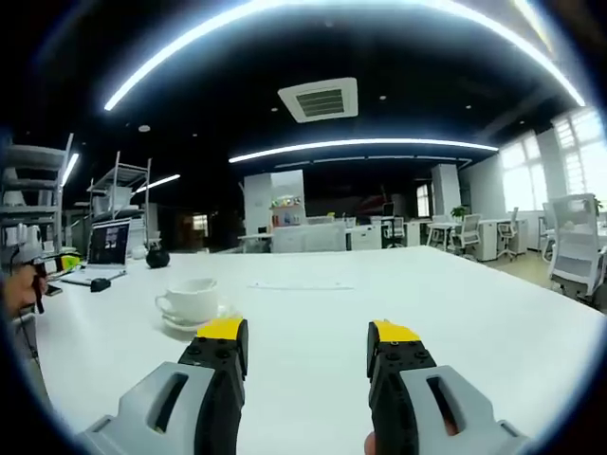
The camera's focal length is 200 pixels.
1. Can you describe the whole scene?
A gripper with two yellow-tipped fingers reaches over a broad white table that holds a white cup and, to the left, an open laptop. Behind it is an office with white desks, chairs and metal shelving. The ceiling is black, with long bright strip lights.
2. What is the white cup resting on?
The cup is sitting on a white saucer.
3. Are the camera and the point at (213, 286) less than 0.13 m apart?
No
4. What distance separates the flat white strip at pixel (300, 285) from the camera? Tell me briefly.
Approximately 0.528 m.
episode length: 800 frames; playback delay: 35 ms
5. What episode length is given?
800 frames
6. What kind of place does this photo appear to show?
It looks like a large open office with desks and chairs.
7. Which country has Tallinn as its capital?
Estonia
